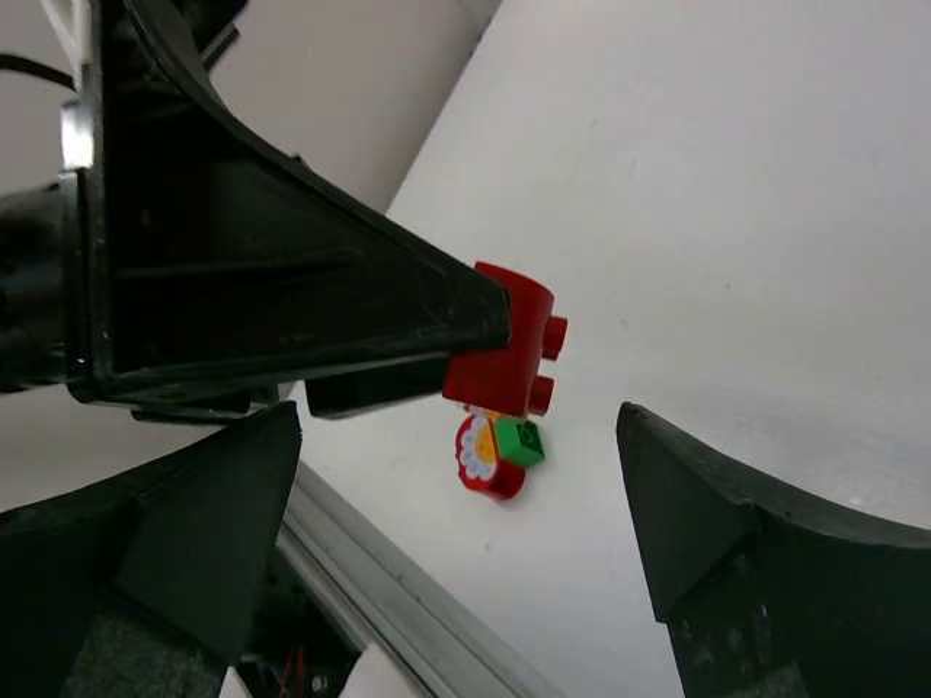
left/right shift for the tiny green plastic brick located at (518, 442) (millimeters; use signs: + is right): +33
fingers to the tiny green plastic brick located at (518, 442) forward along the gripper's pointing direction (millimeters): 127
